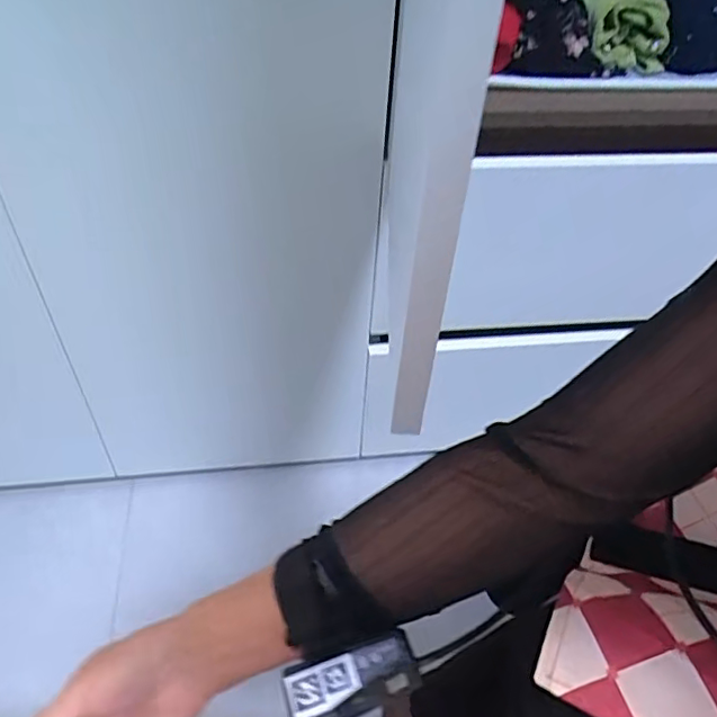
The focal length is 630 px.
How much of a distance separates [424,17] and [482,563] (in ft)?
1.577

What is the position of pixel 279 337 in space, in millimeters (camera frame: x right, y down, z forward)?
(-95, -25, 755)

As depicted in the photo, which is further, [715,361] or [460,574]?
[460,574]

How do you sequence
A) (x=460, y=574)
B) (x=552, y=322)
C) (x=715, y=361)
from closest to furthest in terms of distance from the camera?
(x=715, y=361) → (x=460, y=574) → (x=552, y=322)

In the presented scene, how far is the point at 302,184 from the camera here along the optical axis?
604mm

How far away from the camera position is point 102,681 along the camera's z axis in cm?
35.1

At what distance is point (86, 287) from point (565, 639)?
20.76 inches

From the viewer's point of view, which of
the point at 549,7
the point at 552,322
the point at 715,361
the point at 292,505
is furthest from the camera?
the point at 292,505

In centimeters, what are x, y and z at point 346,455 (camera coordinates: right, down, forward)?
(-2.0, 15.4, 99.6)

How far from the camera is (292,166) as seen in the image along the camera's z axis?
570mm

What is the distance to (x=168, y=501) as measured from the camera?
0.957 metres

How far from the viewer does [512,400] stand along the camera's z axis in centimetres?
90.8

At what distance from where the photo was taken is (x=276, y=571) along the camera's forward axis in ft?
1.182

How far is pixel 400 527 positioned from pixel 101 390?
492 mm

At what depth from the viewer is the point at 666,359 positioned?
25.8 centimetres

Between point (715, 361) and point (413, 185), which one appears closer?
point (715, 361)

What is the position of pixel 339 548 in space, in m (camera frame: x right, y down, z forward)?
(-0.011, 0.107, 0.351)

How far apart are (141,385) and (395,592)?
1.570ft

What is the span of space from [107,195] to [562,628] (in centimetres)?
45.9

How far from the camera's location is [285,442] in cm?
90.7

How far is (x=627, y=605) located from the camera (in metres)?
0.384

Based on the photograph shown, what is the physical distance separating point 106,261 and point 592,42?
55.4cm

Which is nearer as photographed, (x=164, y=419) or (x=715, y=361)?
(x=715, y=361)
